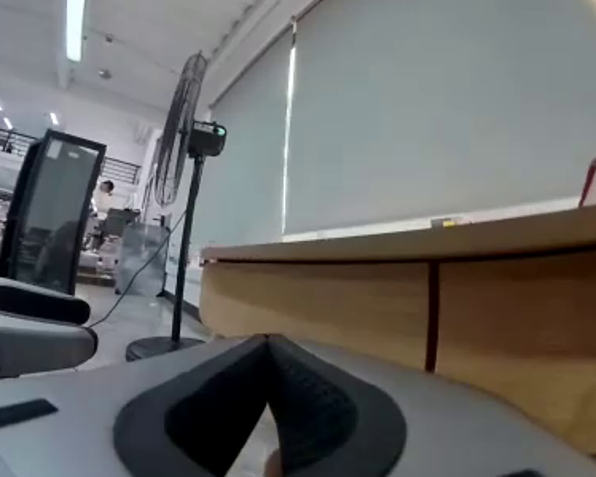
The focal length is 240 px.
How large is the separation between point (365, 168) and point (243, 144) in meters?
1.310

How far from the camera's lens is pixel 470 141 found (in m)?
0.728

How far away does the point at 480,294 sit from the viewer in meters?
0.135

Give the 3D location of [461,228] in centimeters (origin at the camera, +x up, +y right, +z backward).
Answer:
(0.4, 8.9, -12.1)

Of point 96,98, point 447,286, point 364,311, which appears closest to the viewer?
point 447,286

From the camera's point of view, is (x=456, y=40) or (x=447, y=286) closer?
(x=447, y=286)

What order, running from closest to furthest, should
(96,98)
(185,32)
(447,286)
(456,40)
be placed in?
(447,286), (456,40), (185,32), (96,98)

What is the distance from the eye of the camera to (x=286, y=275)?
27.0 centimetres

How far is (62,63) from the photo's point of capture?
5.846 ft

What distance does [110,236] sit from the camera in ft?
9.387

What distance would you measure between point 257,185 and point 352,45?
3.641ft

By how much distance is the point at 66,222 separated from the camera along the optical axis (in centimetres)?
97.7

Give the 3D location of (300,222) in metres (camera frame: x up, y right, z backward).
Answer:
(0.085, 0.014, -1.295)

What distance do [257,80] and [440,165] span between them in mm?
1963

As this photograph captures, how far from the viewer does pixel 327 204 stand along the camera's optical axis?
1.179 meters

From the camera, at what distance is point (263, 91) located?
6.137 ft

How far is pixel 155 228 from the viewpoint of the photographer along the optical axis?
2459mm

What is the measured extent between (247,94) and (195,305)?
78.96 inches

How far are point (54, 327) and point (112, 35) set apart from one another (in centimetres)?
362.1

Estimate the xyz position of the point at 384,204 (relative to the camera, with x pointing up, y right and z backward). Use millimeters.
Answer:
(132, 354, -957)

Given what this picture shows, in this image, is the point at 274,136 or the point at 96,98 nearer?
the point at 274,136

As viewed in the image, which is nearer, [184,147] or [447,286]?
[447,286]

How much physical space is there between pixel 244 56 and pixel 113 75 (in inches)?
85.52
